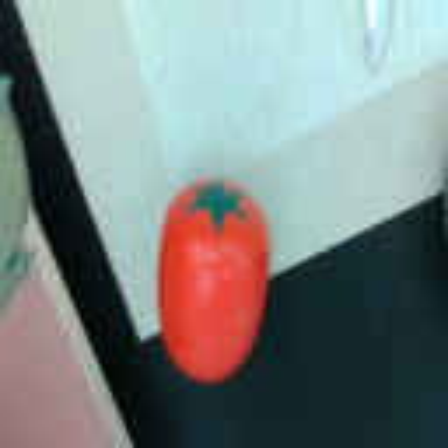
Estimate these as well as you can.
Width of the tomato at pixel (x=215, y=260) please. Report lengths in centimetres. Tell me briefly.
=> The tomato at pixel (x=215, y=260) has a width of 4.4 centimeters.
